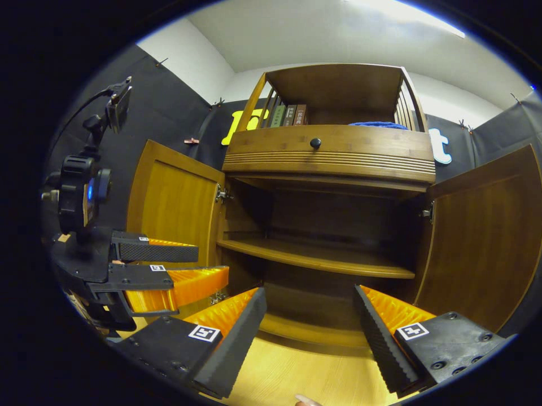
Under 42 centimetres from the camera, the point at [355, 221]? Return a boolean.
false
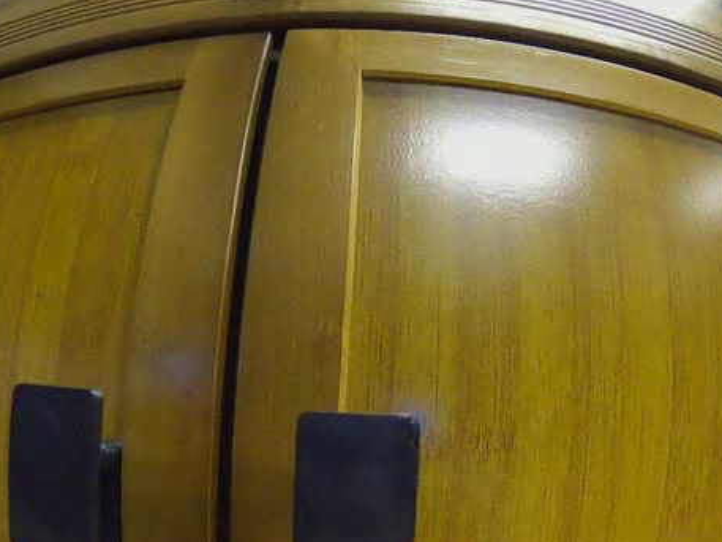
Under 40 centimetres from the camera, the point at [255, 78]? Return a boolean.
true
